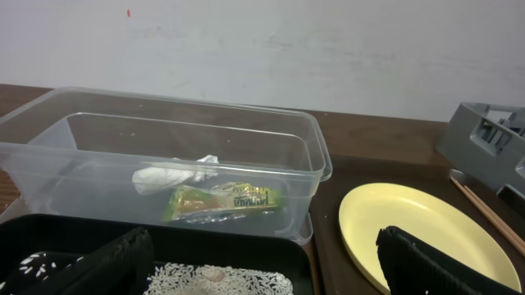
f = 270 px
Guess how far the white tissue is from the lens.
a. 0.249 meters
b. 0.118 meters
a
For alignment with the plate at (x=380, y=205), is a left correction of the hand required?
a. Yes
b. No
b
Compute the depth of the plate in camera coordinates.
a. 0.731 meters
b. 0.359 meters
c. 0.087 meters
d. 0.177 meters
b
